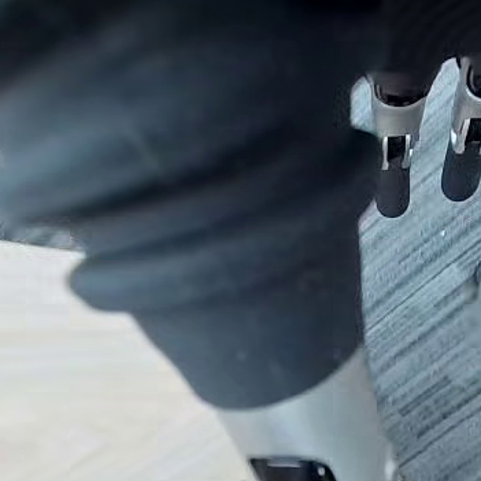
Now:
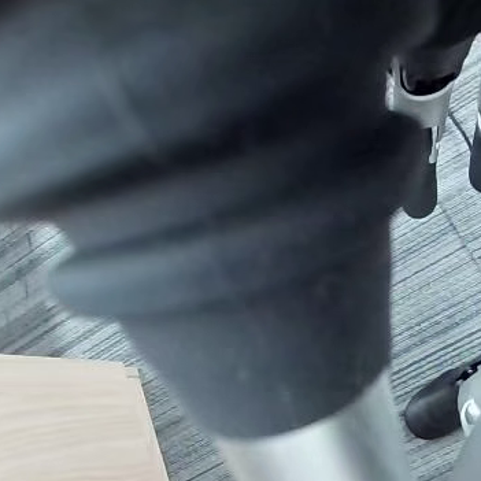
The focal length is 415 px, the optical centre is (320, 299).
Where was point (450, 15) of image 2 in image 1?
on the gripper
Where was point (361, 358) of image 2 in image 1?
on the gripper
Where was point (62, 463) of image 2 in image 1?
hidden
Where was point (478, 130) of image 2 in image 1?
moved
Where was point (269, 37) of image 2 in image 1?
on the gripper
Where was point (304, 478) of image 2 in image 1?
moved
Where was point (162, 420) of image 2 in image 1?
hidden
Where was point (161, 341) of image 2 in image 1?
on the gripper
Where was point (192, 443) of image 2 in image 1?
hidden
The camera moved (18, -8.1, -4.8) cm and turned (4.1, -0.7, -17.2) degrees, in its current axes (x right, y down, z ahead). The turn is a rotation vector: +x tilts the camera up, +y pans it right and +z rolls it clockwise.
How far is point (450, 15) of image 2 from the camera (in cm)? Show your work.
Match in image 1: it moves with the camera, so can't triangulate
Estimated depth ≈ 7.0 cm
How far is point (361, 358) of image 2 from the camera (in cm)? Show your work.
Match in image 1: it moves with the camera, so can't triangulate
Estimated depth ≈ 6.2 cm
